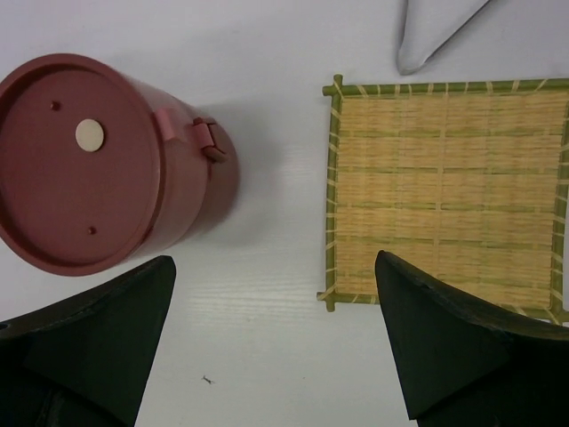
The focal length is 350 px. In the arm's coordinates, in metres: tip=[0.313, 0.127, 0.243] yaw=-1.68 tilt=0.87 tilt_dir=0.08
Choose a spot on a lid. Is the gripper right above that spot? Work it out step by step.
Lid: pixel (82, 171)
Spot straight below the gripper: (327, 229)
Offset right in the image ≈ -0.148 m
Offset up in the image ≈ 0.048 m
Image right, in the arm's axes = (cos(yaw), sin(yaw)) = (cos(-1.68), sin(-1.68)) = (-0.109, -0.994)
Image up, in the arm's axes = (-sin(yaw), cos(yaw)) = (0.994, -0.109)
Move = offset right * image right + offset up * image up = -0.148 * (-0.109, -0.994) + 0.048 * (0.994, -0.109) = (0.064, 0.142) m
Goal = tip + move = (0.313, 0.127) + (0.064, 0.142) = (0.377, 0.269) m
Distance to move = sqrt(0.064^2 + 0.142^2) = 0.156 m
Lined up (within 0.02 m)? 0.156 >= 0.02, so no
